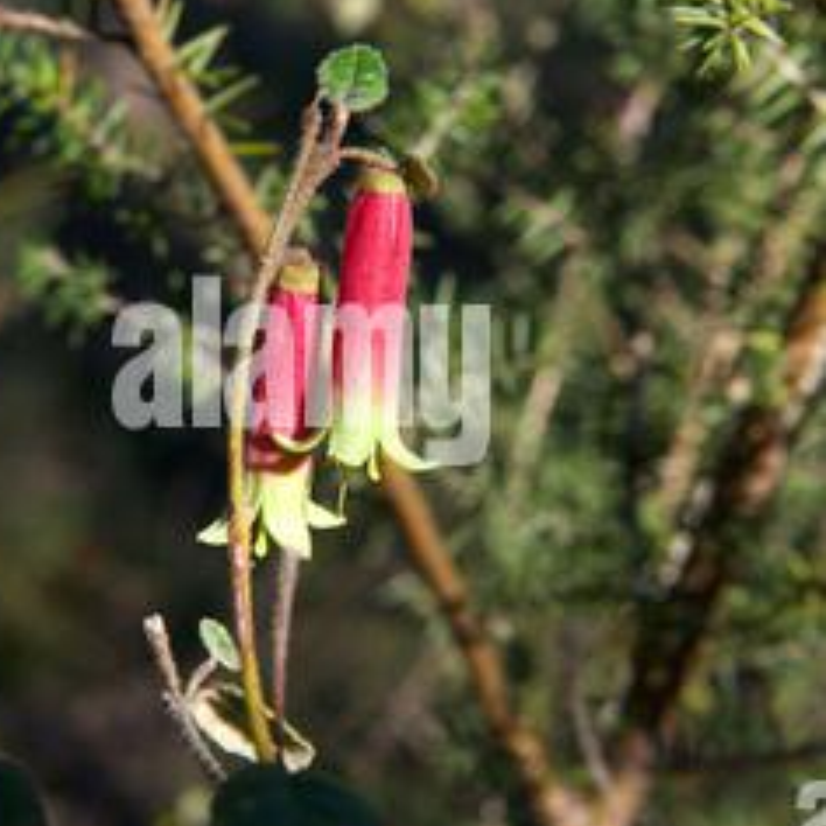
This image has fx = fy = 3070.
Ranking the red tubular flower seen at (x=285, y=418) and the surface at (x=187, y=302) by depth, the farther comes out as the surface at (x=187, y=302).
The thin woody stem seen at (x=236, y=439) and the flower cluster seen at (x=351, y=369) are 31mm apart.
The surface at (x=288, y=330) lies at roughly 301mm from the camera.
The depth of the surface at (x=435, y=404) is 416mm.
